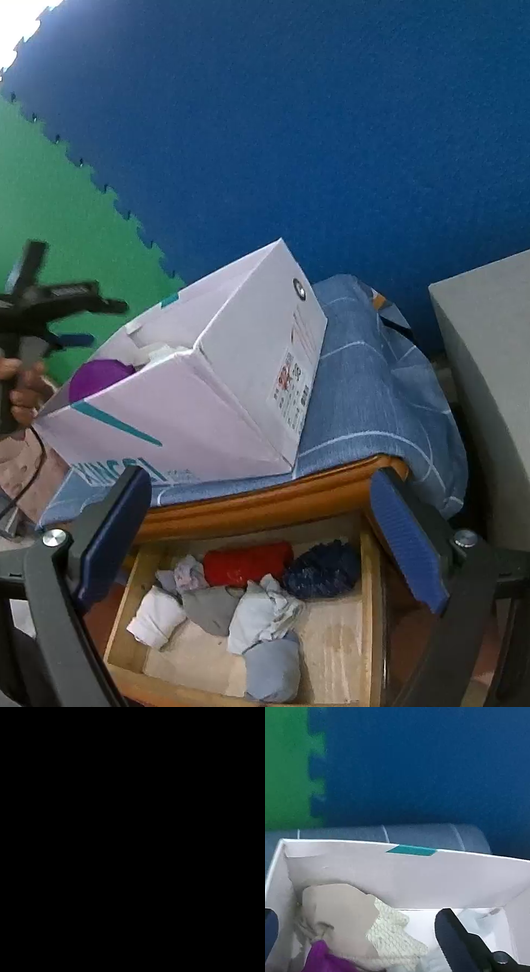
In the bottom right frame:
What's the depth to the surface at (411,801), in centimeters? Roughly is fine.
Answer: 41 cm.
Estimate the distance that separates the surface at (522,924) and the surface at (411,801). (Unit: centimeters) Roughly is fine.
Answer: 27 cm.
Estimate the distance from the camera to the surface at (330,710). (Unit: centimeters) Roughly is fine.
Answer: 26 cm.
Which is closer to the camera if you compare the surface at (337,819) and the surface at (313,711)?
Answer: The surface at (313,711).
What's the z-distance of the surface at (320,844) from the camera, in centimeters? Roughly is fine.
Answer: 17 cm.
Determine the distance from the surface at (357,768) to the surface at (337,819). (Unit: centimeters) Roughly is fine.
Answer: 11 cm.
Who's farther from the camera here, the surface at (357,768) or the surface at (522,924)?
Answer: The surface at (357,768).
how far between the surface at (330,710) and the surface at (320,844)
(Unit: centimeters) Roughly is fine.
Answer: 20 cm.
